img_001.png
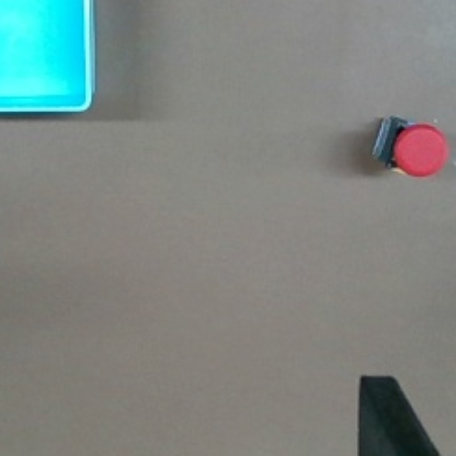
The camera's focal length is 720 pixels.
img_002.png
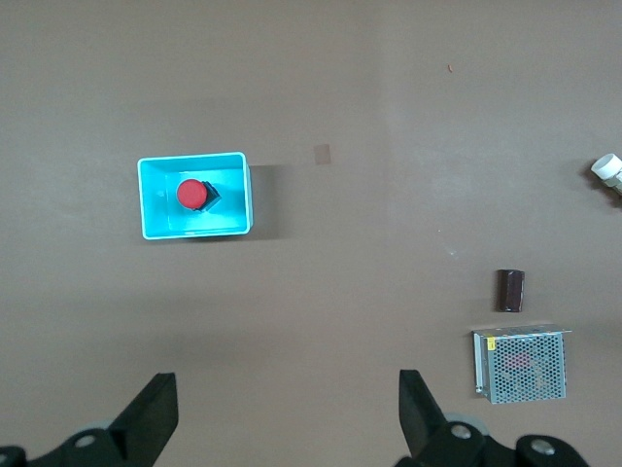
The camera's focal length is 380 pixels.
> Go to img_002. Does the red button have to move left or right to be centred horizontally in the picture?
Right
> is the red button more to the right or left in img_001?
Right
